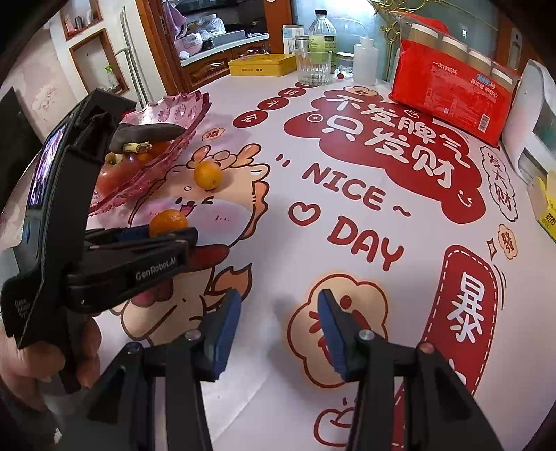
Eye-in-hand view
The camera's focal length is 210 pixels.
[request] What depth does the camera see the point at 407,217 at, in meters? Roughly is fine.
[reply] 0.19 meters
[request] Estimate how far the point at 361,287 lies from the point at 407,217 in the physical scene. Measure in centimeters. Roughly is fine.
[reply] 9 centimeters
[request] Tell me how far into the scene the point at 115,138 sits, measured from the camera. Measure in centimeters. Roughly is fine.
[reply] 15 centimeters
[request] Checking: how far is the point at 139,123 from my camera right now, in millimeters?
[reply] 290 millimeters
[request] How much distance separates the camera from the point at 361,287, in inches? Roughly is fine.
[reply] 6 inches
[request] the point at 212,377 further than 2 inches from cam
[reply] yes
